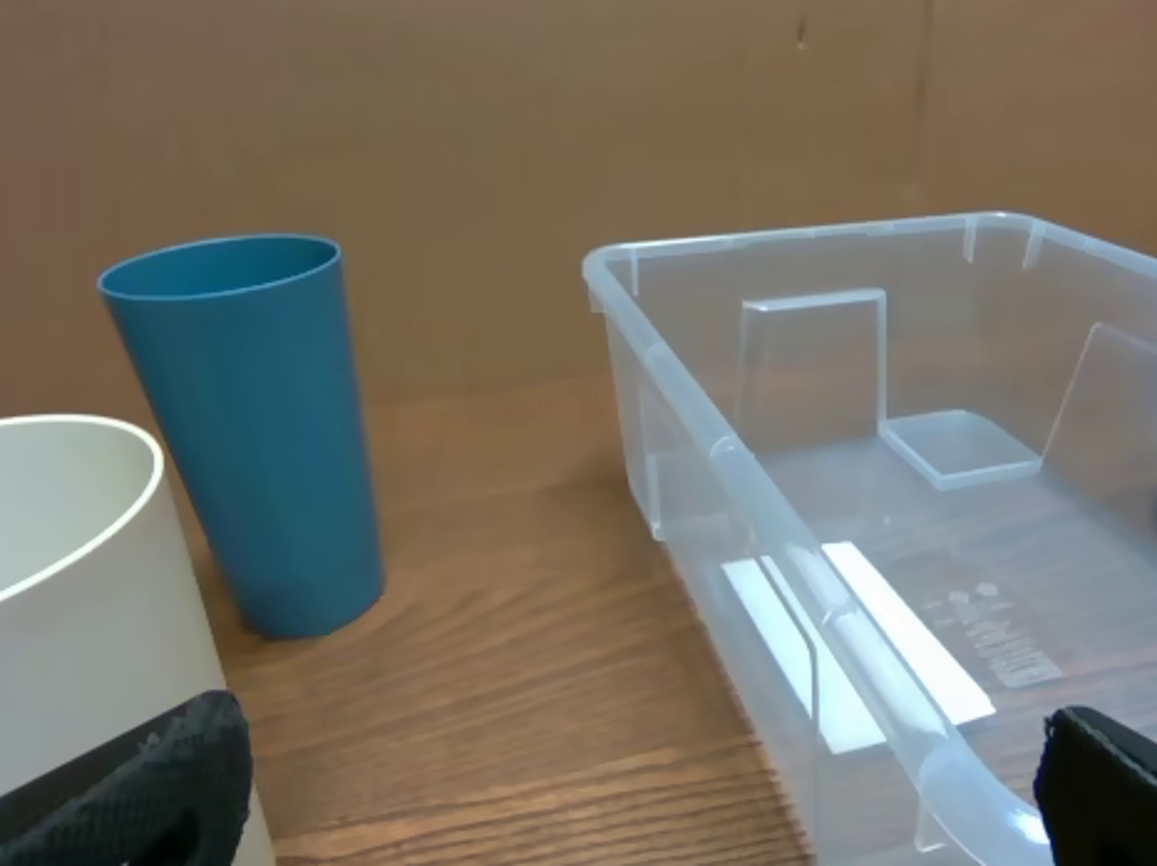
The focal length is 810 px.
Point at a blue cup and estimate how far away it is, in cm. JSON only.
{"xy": [227, 306], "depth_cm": 29.0}
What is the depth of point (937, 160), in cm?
62.9
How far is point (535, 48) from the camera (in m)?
0.525
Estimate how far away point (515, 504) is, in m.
0.468
